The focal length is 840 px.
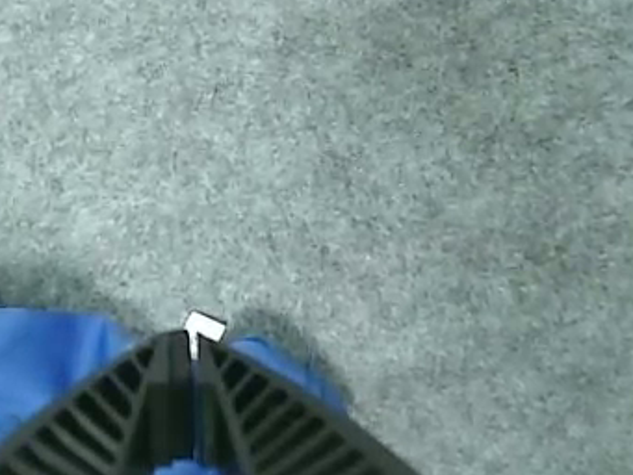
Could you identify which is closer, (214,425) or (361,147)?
(214,425)

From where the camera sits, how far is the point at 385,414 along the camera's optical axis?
0.282 m

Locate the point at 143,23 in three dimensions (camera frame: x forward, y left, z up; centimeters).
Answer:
(29.5, 6.2, 7.7)

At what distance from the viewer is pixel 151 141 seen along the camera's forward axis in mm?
292

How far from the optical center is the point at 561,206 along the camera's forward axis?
11.15 inches

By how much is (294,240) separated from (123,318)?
6.5cm

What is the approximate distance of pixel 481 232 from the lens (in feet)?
0.931

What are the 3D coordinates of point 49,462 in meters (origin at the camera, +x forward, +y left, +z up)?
(0.100, 0.033, -0.027)

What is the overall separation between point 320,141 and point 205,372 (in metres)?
0.173

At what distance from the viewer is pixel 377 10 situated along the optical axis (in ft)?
0.954

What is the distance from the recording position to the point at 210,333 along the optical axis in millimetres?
284

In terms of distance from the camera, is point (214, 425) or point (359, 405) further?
point (359, 405)

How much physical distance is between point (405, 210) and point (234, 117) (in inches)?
2.65

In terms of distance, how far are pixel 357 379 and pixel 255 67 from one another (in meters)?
0.113

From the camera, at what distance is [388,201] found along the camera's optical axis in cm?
28.6

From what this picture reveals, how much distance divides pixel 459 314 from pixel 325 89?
0.088 metres

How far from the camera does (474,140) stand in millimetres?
286

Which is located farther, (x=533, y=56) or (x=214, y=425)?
(x=533, y=56)

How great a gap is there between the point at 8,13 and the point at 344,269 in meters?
0.155

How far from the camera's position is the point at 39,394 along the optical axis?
0.268m

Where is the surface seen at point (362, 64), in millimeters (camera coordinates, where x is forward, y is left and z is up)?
(290, -16, 60)
